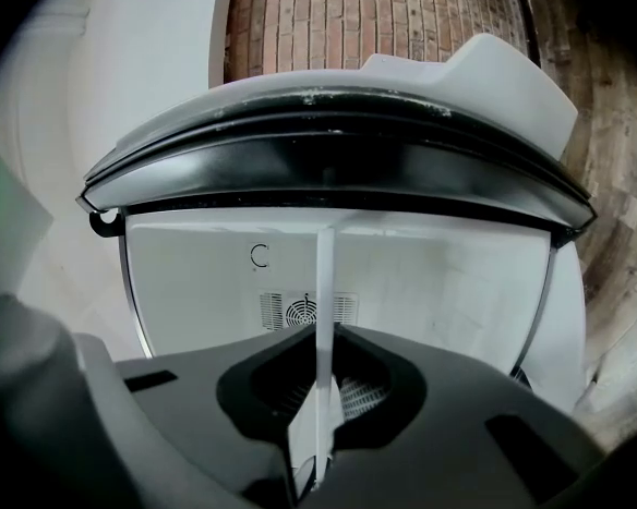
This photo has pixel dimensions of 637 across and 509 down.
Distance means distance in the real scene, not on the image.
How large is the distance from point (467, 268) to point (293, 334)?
25.9 cm

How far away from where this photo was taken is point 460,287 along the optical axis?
0.207 metres

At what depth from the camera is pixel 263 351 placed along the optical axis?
0.069 m

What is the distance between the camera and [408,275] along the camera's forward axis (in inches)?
11.04

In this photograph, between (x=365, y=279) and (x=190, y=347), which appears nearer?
(x=365, y=279)

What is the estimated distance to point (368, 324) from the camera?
0.309m

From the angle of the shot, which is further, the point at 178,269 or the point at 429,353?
the point at 178,269

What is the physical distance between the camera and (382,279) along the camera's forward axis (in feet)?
0.952

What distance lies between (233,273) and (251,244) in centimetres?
7.2

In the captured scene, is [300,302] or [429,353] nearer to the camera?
[429,353]

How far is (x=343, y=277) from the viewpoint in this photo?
0.300m

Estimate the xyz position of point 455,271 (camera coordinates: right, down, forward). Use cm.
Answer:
(22.1, 3.1, 22.1)

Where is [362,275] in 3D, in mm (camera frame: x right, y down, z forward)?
(80, 38, 294)

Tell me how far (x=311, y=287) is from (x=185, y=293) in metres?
0.319

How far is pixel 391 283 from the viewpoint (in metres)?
0.289

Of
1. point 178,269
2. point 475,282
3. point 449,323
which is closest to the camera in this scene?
point 475,282

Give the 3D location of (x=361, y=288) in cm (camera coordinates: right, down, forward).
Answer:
(8.0, 6.3, 29.8)

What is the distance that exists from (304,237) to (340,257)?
0.245 feet

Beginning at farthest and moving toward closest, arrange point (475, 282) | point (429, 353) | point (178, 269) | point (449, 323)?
point (178, 269) → point (449, 323) → point (475, 282) → point (429, 353)

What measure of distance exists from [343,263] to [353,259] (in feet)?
0.067

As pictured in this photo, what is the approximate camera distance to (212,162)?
0.205ft

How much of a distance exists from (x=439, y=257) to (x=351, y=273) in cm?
16.5

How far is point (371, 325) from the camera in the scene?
308 mm
